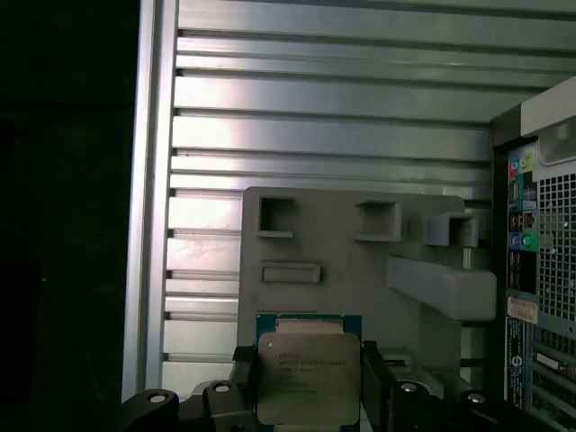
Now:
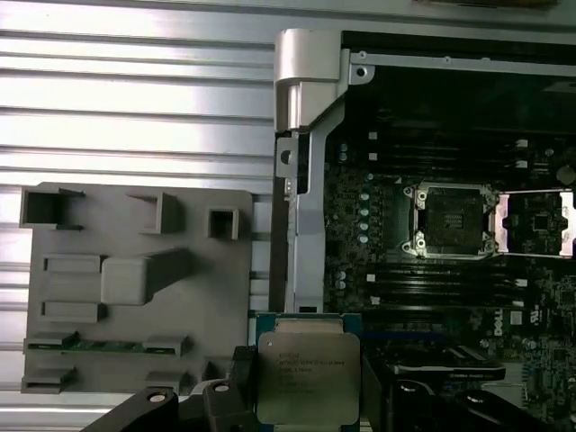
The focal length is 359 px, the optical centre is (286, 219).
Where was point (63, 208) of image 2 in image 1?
[275, 214]
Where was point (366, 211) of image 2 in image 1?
out of view
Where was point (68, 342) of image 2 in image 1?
hidden
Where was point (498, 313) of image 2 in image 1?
out of view
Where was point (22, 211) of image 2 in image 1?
[259, 219]
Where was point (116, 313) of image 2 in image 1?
hidden
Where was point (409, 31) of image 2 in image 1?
out of view
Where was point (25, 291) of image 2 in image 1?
[233, 300]
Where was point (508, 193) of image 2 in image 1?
out of view
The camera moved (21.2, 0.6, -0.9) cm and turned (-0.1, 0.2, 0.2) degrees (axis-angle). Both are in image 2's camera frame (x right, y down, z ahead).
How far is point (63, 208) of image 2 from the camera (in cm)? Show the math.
Same point in image 1: (275, 214)
Lens distortion: small
Corrected for the turn = (275, 214) rotated by (0.1, -0.2, -0.2) degrees = (274, 213)
Parallax in x = 274 − 63 = 211 px
Pixels from centre = 274 − 286 = -12 px
Depth = (focal length × move right − pixels from centre × move ahead) ÷ parallax = (359 × 21.2 − (-12) × (-0.9)) ÷ 211 = (7610.8 − 10.8) ÷ 211 = 7600 ÷ 211 = 36.0 cm
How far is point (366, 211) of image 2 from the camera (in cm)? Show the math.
Same point in image 1: out of view, so can't triangulate
Estimated depth ≈ 34.5 cm
